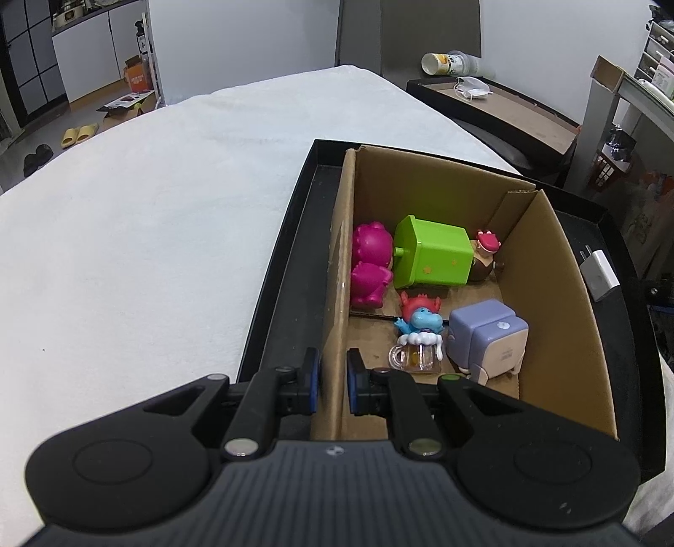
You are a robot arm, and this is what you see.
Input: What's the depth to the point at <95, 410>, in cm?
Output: approximately 18.3 cm
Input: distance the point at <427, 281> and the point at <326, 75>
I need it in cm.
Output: approximately 54.4 cm
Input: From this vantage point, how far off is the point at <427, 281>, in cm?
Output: approximately 22.5 cm
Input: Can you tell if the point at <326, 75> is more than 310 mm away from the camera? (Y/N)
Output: Y
